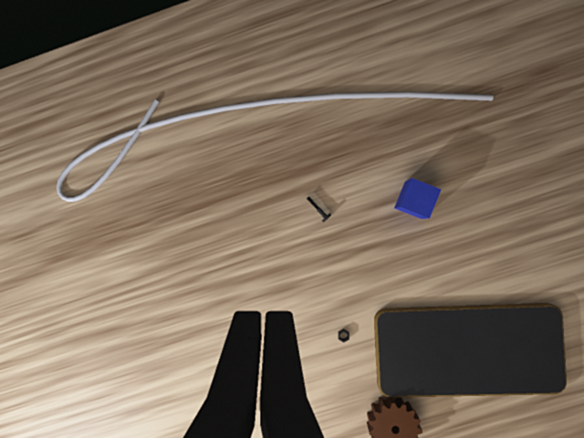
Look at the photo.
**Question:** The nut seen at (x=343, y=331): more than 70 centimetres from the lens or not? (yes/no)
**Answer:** no

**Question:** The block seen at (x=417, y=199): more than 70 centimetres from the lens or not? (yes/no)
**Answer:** no

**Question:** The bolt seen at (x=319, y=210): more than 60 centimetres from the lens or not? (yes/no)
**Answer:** no

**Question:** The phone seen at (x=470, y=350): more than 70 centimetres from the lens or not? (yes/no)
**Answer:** no

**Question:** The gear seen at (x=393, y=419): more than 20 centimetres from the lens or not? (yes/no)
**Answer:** yes

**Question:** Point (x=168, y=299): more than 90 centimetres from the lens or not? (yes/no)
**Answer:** no

